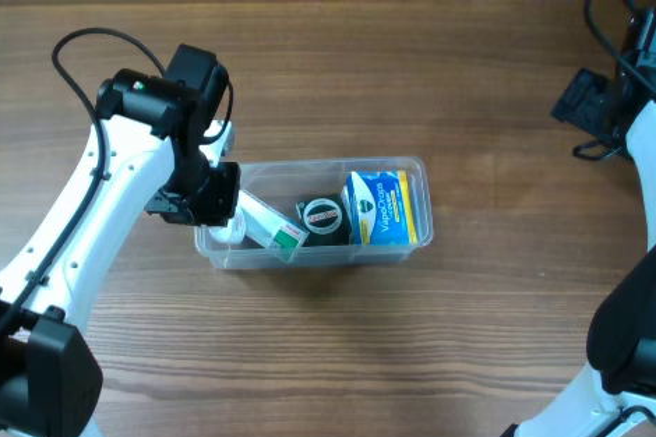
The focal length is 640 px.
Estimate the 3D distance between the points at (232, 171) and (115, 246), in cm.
23.5
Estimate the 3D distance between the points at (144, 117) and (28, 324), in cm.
18.6
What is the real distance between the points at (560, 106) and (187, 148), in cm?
51.5
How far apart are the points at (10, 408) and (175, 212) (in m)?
0.29
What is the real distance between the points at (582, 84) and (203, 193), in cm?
49.9
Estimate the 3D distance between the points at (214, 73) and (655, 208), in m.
0.42
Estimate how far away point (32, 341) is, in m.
0.42
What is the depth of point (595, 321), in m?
0.54
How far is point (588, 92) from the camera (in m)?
0.78
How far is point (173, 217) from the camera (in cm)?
70.4
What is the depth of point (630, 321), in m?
0.48
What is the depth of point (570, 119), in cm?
78.6
